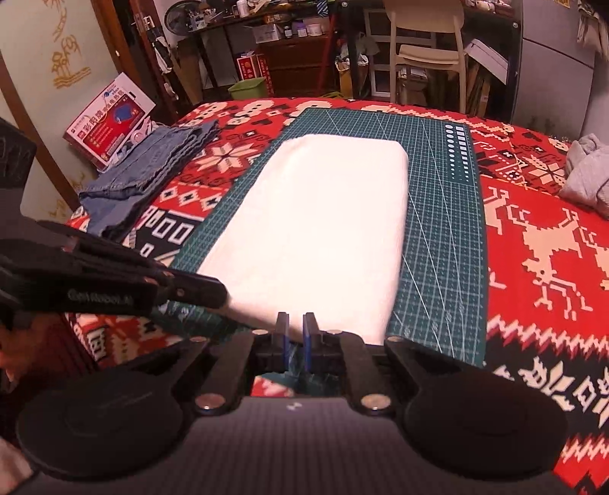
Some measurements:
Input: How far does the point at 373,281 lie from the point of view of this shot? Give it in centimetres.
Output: 18.2
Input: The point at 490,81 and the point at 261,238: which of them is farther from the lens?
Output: point at 490,81
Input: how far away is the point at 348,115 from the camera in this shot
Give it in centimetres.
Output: 44.1
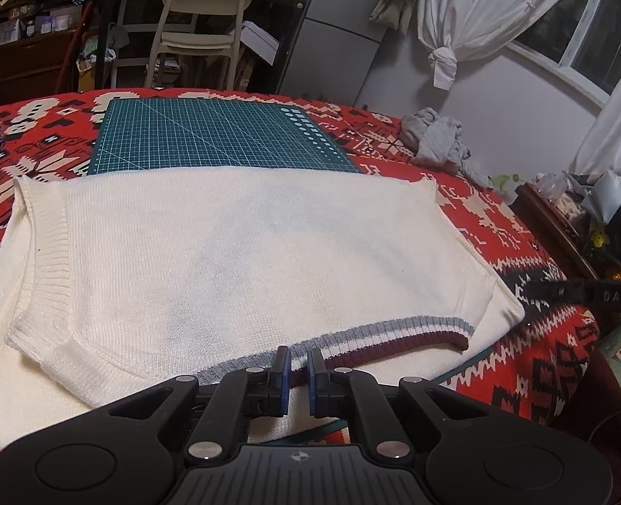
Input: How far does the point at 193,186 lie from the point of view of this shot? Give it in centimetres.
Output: 22.4
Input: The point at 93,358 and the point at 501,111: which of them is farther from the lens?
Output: point at 501,111
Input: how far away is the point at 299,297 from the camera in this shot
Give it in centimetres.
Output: 19.3
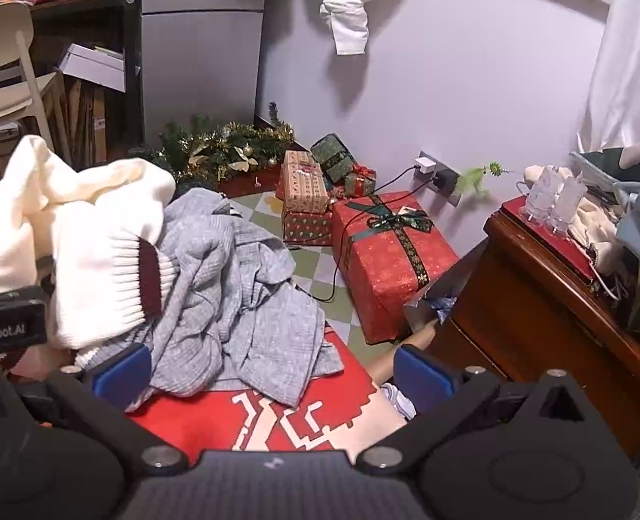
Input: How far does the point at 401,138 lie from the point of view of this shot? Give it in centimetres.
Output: 111.1
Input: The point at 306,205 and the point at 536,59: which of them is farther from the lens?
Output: point at 306,205
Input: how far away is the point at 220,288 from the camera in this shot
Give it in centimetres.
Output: 25.8
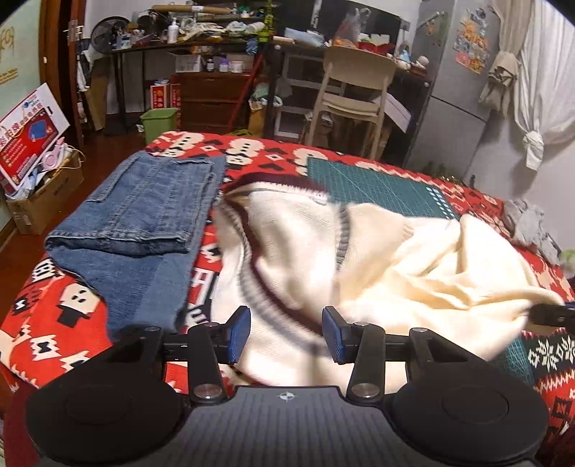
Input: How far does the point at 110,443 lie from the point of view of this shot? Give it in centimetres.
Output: 3.5
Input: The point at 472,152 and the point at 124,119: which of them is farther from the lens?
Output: point at 124,119
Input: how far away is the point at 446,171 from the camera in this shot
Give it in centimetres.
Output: 160.4
